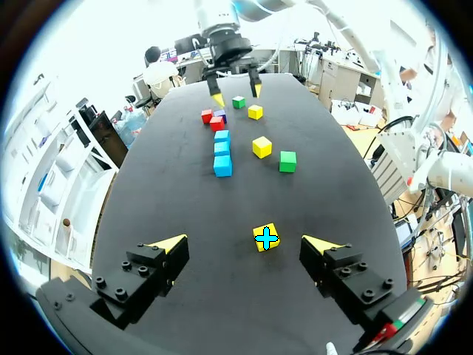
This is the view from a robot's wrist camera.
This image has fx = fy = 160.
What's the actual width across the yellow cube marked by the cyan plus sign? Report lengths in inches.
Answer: 1.3 inches
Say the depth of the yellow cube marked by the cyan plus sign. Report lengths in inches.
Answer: 8.0 inches
